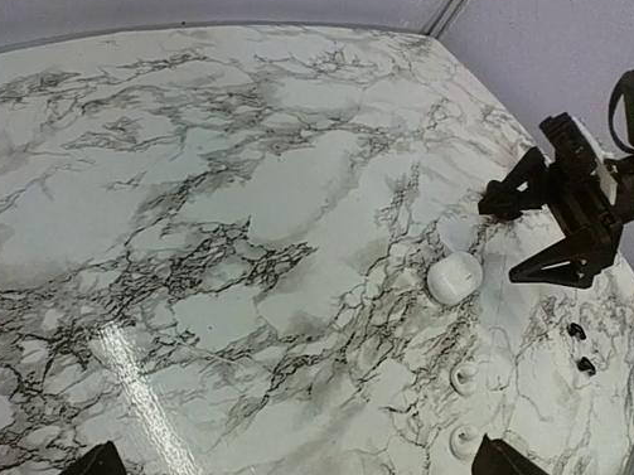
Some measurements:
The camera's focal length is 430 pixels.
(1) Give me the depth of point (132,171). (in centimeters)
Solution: 30.6cm.
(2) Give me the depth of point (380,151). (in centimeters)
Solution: 44.8cm.
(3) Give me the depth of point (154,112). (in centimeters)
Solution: 35.0cm.
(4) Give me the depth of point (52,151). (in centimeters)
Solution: 28.5cm.
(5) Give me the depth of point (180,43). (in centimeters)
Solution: 42.5cm.
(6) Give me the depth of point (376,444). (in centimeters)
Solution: 26.3cm.
